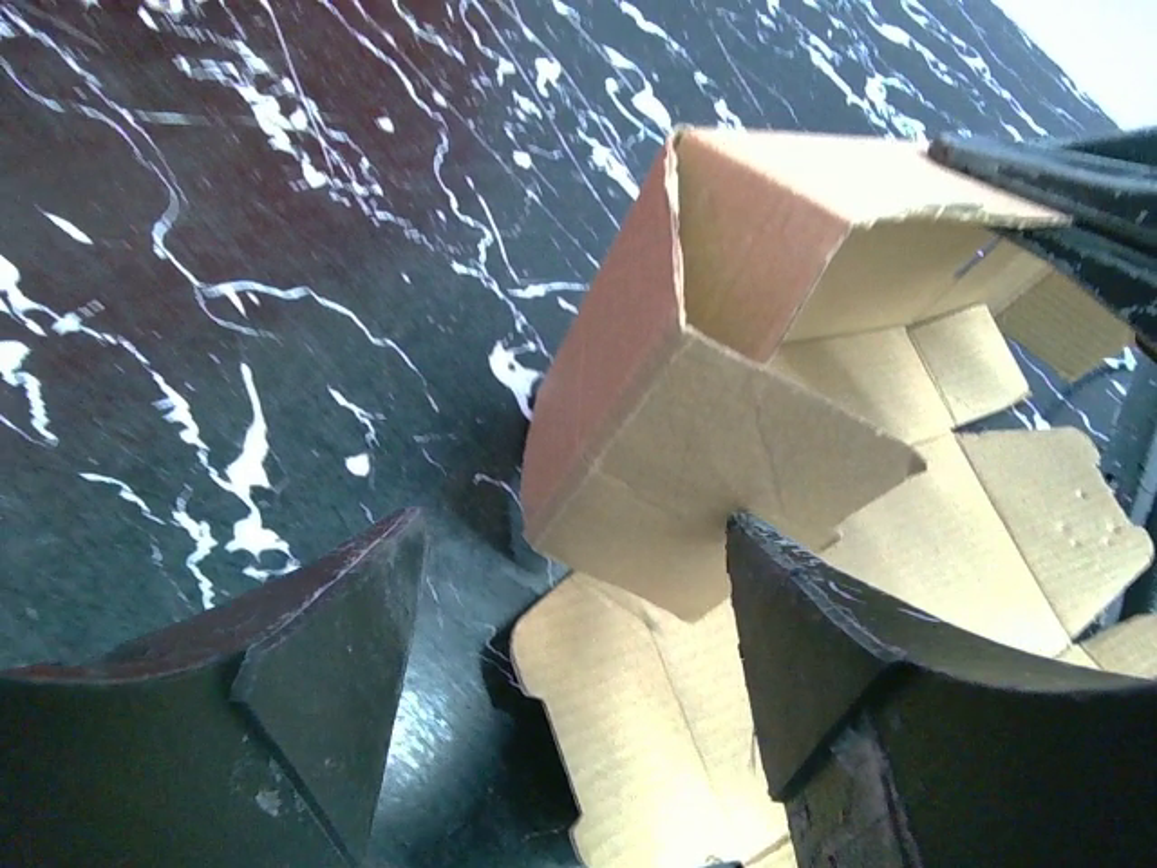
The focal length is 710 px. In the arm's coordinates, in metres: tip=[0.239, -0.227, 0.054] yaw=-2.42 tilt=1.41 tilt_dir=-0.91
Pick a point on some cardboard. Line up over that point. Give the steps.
Cardboard: at (736, 371)
Spot straight below the gripper: (509, 592)
Gap right in the image ≈ 0.007 m
Gap up in the image ≈ 0.008 m
Image right, in the arm's axes = (cos(yaw), sin(yaw)) = (cos(-2.42), sin(-2.42)) = (-0.751, -0.661)
Image up, in the arm's axes = (-sin(yaw), cos(yaw)) = (0.661, -0.751)
Move = gap right × image right + gap up × image up = 0.007 × (-0.751, -0.661) + 0.008 × (0.661, -0.751) = (0.000, -0.011) m
Goal = tip + move = (0.239, -0.227) + (0.000, -0.011) = (0.239, -0.238) m
Distance to move = √(0.000² + (-0.011)²) = 0.011 m
Lined up already (within 0.02 m)? 0.011 < 0.02, so yes
